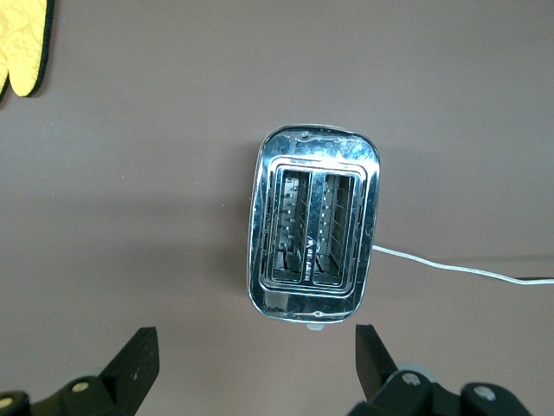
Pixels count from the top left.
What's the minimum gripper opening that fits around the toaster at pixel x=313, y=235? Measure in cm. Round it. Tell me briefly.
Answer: Side to side, the width of the toaster at pixel x=313, y=235 is about 16 centimeters.
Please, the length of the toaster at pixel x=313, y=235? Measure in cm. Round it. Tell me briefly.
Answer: Measured end to end, the toaster at pixel x=313, y=235 is approximately 25 centimeters.
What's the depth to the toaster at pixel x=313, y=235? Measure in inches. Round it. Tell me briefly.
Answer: From the viewpoint of this photo, the toaster at pixel x=313, y=235 is 16 inches away.
